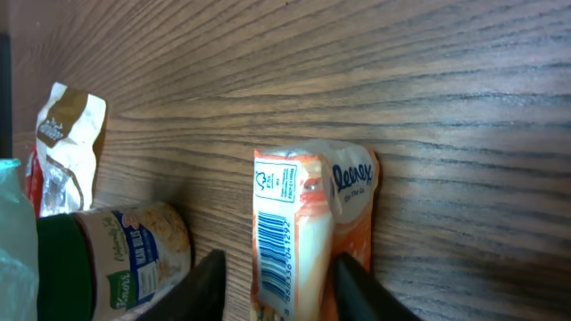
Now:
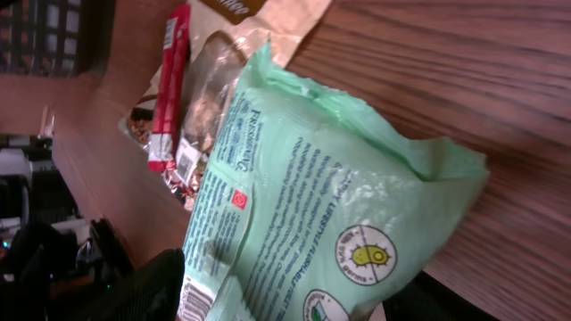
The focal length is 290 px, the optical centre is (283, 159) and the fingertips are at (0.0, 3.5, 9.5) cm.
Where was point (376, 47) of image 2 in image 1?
[128, 137]
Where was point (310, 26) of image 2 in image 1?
[96, 135]
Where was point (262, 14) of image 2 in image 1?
[70, 135]
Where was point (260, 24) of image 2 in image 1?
[67, 142]
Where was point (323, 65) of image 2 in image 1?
[111, 156]
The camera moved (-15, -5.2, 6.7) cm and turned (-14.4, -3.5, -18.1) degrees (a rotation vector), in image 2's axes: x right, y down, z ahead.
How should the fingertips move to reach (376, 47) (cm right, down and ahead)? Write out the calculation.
Same point in image 1: (128, 137)
Lens distortion: small
Corrected for the turn = (128, 137) rotated by (14.4, 3.5, 18.1) degrees = (166, 16)
Shift in x = 166 − 376 = -210 px
Pixels from centre = 166 − 283 = -117 px
Depth = (focal length × move right − pixels from centre × move ahead) / shift = (290 × (-15) − (-117) × 6.7) / (-210) = (-4350 − (-783.9)) / (-210) = -3566.1 / (-210) = 17.0 cm
Right of the camera = (x − centre x) × depth / focal length = (376 − 283) × 17.0 / 290 = 5.5 cm
Down from the camera = (y − centre y) × depth / focal length = (47 − 159) × 17.0 / 290 = -6.6 cm
Offset = (right, down, depth) − fingertips = (5.5, -6.6, 17.0) − (0.0, 3.5, 9.5) = (5.5, -10.1, 7.5) cm
Between the fingers? no
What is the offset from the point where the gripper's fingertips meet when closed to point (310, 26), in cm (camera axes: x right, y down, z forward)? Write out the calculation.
Same point in image 1: (96, 135)
Lens distortion: small
Corrected for the turn = (96, 135) rotated by (14.4, 3.5, 18.1) degrees = (135, 4)
Shift in x = 135 − 310 = -175 px
Pixels from centre = 135 − 283 = -148 px
Depth = (focal length × move right − pixels from centre × move ahead) / shift = (290 × (-15) − (-148) × 6.7) / (-175) = (-4350 − (-991.6)) / (-175) = -3358.4 / (-175) = 19.2 cm
Right of the camera = (x − centre x) × depth / focal length = (310 − 283) × 19.2 / 290 = 1.8 cm
Down from the camera = (y − centre y) × depth / focal length = (26 − 159) × 19.2 / 290 = -8.8 cm
Offset = (right, down, depth) − fingertips = (1.8, -8.8, 19.2) − (0.0, 3.5, 9.5) = (1.8, -12.3, 9.7) cm
Between the fingers? no
